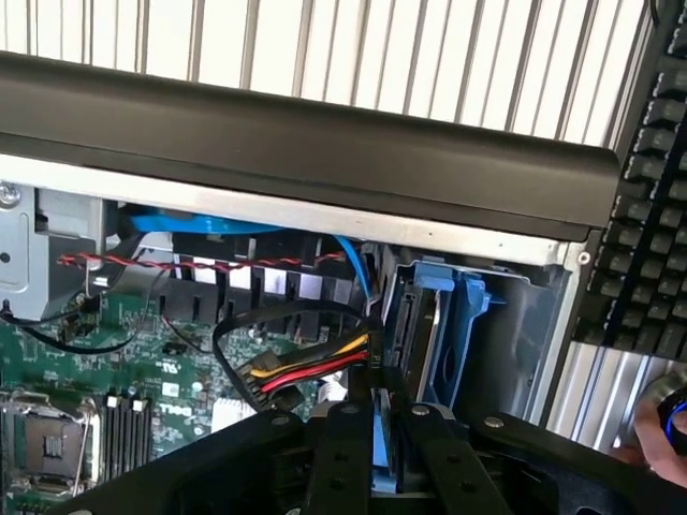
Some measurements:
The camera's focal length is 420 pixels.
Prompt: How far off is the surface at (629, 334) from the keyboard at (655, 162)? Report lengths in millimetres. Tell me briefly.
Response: Looks like 125mm.

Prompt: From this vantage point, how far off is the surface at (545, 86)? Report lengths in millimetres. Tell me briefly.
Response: I'd say 314mm.

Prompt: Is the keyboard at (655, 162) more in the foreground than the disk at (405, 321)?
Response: Nope

